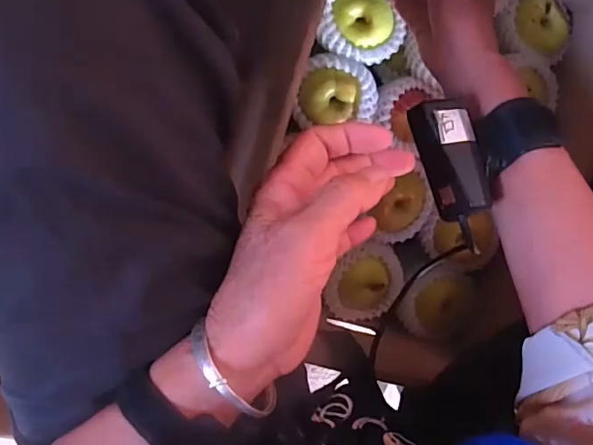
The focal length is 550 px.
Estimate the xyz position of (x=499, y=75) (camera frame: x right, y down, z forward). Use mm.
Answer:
(127, -95, 317)

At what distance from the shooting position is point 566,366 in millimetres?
243

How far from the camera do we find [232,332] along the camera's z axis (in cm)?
21.6

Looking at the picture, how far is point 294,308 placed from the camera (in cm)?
22.0

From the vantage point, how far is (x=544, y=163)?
0.291 metres

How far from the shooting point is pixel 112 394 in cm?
22.5

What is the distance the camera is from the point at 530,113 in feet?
0.986

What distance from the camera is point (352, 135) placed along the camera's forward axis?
0.268 meters

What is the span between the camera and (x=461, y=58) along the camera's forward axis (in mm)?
331

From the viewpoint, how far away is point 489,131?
0.309 metres
